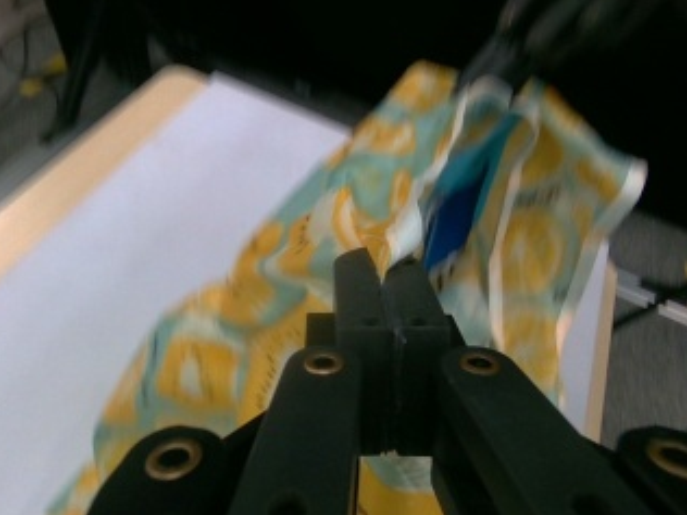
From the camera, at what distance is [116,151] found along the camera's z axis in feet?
1.622

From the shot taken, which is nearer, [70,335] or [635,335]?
[70,335]

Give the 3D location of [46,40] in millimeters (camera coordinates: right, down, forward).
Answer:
(-968, -709, 1498)

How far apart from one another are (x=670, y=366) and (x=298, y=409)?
1.547 metres

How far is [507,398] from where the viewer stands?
0.064 m

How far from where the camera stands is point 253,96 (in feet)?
1.862

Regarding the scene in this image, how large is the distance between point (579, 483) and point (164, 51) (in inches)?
63.78

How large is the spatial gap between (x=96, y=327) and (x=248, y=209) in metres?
0.177

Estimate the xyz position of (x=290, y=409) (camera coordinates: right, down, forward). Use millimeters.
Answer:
(-7, 20, 62)

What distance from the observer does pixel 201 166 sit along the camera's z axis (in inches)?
19.46

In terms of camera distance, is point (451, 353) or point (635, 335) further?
point (635, 335)

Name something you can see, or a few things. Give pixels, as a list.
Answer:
- blue package (459, 205)

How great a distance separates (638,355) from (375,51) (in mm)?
1100

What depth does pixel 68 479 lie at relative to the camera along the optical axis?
32.1 centimetres

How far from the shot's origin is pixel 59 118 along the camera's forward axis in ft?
4.225

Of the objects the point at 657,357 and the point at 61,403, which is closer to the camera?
the point at 61,403

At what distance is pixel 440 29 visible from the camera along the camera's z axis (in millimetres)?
1168

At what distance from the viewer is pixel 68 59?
4.186 ft
